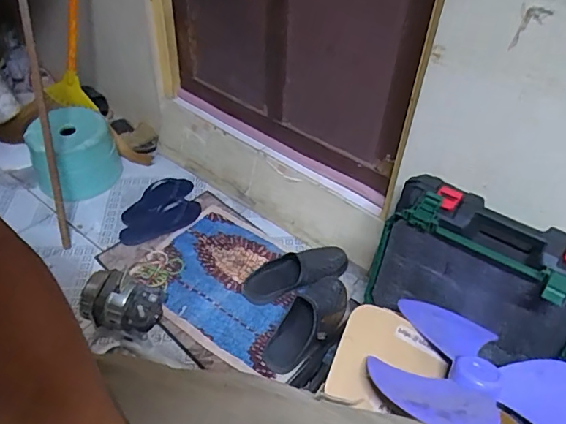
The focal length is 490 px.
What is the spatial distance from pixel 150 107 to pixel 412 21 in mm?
883

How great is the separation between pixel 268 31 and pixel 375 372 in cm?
84.8

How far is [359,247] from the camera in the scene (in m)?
1.28

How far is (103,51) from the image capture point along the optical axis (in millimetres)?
1526

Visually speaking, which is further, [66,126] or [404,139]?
[66,126]

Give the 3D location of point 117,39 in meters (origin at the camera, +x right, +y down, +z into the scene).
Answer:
(-0.490, -0.509, 1.439)

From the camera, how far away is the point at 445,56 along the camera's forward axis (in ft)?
2.80

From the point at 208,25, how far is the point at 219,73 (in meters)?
0.14

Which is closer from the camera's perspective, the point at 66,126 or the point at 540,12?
the point at 540,12

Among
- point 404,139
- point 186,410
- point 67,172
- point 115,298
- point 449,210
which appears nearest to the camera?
point 186,410

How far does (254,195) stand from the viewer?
1433 millimetres

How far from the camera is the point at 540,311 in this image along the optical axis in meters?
0.85

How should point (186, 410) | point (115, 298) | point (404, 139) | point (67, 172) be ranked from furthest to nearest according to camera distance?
1. point (67, 172)
2. point (404, 139)
3. point (115, 298)
4. point (186, 410)

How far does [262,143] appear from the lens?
1.40 metres

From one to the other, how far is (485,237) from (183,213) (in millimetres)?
816

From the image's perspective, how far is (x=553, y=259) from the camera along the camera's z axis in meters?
0.83

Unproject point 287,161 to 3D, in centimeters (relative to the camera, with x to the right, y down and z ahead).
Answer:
(1.3, -13.8, 134.4)

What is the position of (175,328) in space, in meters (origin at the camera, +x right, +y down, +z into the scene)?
(-0.249, 0.271, 1.130)

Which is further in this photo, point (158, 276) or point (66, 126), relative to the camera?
point (66, 126)

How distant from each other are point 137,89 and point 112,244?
50.5 centimetres

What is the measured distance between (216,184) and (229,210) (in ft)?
0.40

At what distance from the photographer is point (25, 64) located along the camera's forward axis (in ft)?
5.97

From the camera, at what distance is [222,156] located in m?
1.46
